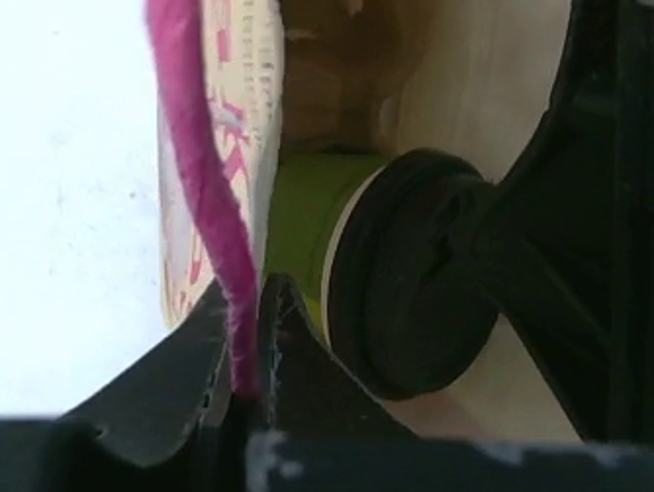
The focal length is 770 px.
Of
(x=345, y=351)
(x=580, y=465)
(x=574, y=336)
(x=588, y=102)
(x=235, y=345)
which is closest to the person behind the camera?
(x=580, y=465)

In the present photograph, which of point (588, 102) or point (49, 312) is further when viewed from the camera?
point (49, 312)

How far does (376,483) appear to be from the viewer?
0.032m

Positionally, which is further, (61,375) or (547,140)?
(61,375)

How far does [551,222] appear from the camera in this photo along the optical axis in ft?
0.515

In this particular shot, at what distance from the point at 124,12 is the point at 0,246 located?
163mm

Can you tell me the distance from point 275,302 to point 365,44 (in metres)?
0.255

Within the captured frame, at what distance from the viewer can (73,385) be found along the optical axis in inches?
18.34

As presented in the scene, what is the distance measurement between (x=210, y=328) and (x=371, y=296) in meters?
0.158

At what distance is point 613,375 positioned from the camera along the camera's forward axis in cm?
13.1

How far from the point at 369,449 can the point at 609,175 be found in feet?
0.371

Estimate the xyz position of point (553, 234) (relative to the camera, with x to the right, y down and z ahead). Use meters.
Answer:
(0.045, -0.003, 0.158)

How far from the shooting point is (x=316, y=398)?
85 millimetres

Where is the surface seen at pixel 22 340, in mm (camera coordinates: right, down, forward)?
(-188, 58, 468)

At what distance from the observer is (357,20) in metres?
0.352

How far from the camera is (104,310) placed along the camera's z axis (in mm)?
448

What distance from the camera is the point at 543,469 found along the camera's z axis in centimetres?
3.3
